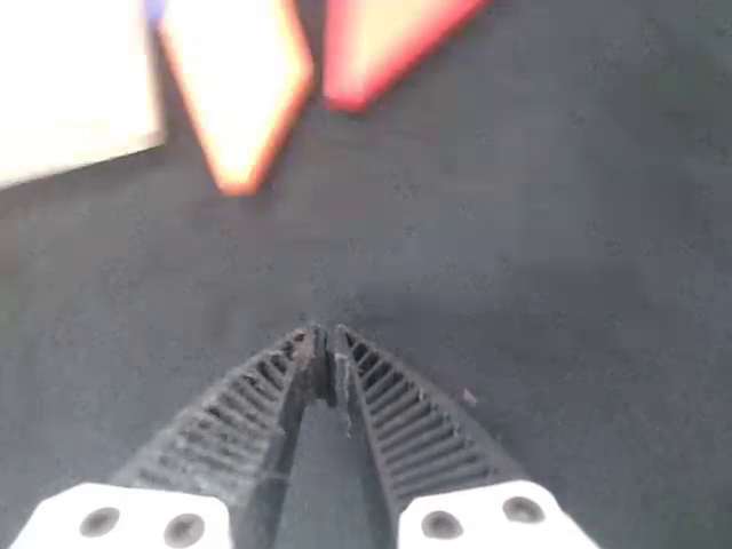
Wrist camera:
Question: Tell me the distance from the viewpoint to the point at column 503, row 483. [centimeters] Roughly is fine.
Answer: 8 cm.

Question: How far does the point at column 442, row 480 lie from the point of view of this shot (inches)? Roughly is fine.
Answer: 3 in.

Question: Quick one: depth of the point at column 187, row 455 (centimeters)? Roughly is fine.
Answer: 9 cm.

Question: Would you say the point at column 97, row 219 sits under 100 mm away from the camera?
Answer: Nope.

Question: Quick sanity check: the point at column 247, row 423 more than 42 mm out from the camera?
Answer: Yep.

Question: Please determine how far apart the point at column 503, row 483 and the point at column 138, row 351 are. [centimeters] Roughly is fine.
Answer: 11 cm.

